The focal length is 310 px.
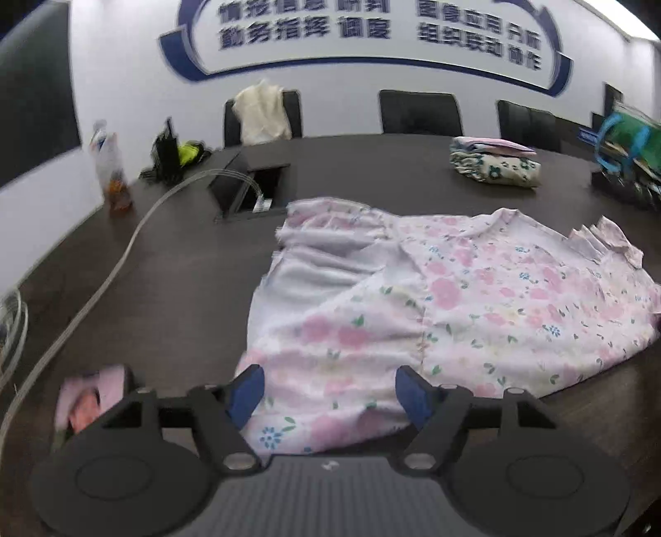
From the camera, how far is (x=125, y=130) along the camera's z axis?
1.762 m

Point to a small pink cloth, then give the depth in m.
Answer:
(89,397), 0.160 m

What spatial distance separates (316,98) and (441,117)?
1061 mm

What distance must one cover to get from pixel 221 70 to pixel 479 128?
84.76 inches

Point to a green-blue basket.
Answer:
[628,145]

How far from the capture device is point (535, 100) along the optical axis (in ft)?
6.155

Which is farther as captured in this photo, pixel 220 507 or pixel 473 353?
pixel 473 353

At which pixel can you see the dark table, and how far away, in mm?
(165, 298), 267 mm

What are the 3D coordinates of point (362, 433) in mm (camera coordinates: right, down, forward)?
(17, 65, 142)

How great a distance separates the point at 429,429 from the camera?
72mm

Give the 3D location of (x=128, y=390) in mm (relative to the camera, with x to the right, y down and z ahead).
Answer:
(-137, 61, 172)

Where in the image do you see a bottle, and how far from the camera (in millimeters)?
(110, 169), 459 millimeters

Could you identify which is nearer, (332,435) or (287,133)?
(332,435)

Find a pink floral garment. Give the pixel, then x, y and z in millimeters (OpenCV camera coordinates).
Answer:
(455, 298), at (95, -3, 219)

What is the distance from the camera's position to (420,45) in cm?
169.4

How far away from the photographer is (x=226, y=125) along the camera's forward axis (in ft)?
4.882

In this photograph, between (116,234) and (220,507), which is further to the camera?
(116,234)

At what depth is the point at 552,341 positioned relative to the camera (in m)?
0.174

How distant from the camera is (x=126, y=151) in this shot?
1862mm

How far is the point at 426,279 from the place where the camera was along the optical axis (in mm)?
238

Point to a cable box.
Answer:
(252,186)

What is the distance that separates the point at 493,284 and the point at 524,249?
112 millimetres

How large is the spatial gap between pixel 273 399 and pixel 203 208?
1.314 feet
